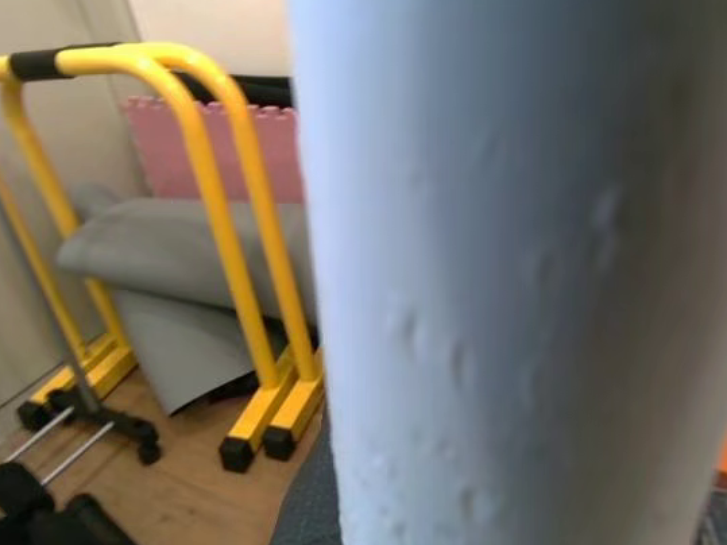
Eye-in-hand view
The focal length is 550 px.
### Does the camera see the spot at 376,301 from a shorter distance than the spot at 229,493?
Yes.

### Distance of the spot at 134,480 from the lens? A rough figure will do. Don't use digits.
One hundred five centimetres.

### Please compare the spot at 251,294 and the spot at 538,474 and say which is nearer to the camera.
The spot at 538,474.

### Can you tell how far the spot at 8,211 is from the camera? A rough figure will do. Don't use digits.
Ninety-seven centimetres.

